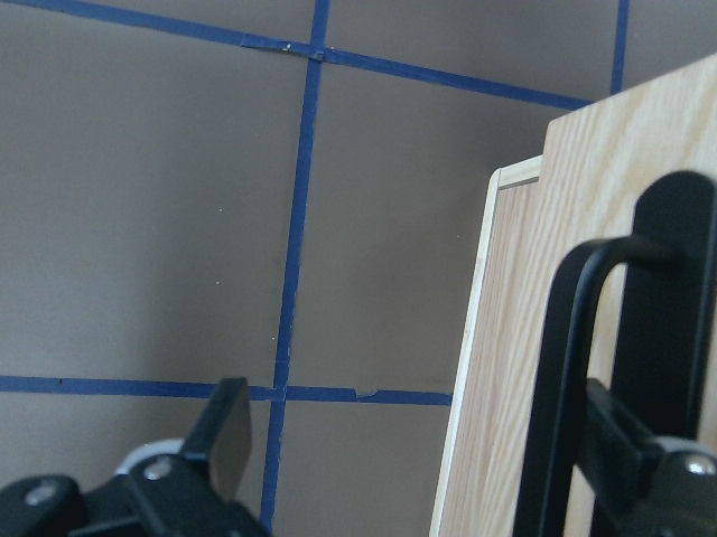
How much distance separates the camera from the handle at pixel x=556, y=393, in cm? approx. 13.3 centimetres
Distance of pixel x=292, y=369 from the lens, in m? approx. 0.367 metres
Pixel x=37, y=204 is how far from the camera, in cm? approx. 32.6 centimetres
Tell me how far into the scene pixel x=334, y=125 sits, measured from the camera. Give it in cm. approx. 36.7 centimetres
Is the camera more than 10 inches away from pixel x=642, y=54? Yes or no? yes
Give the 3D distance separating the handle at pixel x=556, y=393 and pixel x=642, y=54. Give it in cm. approx. 39.4 centimetres
